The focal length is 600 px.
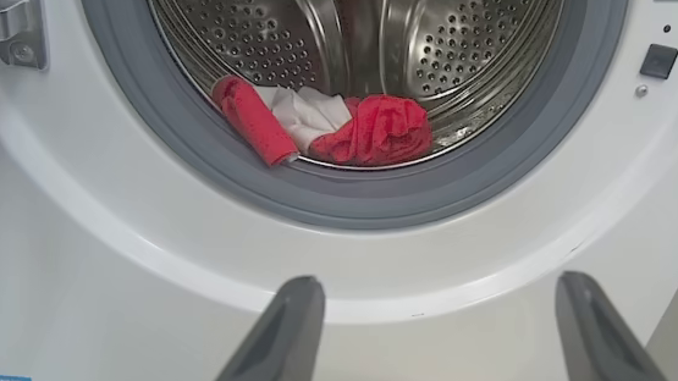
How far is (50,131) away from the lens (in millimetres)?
395

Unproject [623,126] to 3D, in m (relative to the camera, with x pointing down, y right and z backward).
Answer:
(-0.047, 0.204, -0.407)

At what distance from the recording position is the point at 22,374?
469 mm

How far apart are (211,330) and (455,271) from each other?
0.195 m

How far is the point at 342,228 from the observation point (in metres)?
0.461

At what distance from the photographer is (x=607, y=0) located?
368 mm

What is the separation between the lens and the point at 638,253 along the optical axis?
44.5cm

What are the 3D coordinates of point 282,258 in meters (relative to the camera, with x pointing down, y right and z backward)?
(0.052, -0.041, -0.462)

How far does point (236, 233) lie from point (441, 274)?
167mm

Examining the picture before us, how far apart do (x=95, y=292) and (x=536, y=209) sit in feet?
1.070

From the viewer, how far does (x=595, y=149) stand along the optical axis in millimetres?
419

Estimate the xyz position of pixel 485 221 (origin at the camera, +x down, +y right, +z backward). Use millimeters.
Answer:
(25, 117, -465)

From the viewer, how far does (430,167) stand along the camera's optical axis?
473 mm

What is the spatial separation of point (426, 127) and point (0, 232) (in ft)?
1.008

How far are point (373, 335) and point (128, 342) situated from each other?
0.191 meters

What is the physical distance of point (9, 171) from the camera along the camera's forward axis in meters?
0.397

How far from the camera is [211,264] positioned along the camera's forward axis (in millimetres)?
456

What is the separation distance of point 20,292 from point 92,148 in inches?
4.64
